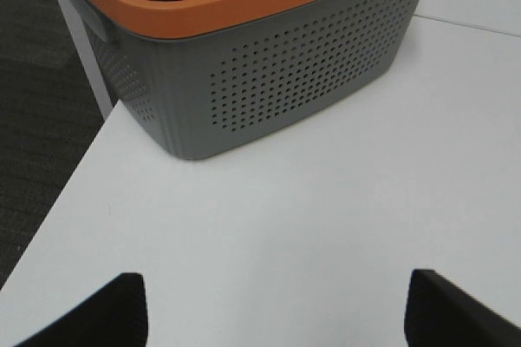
Q1. I need to line up with the grey basket at [212, 91]. How far sideways (centimetres)? Use signs: + is right.
A1. -5.2

Q2. how far in front of the tool tip is the grey basket at [212, 91], along the approach
(in centimetres)
A2. 28.7

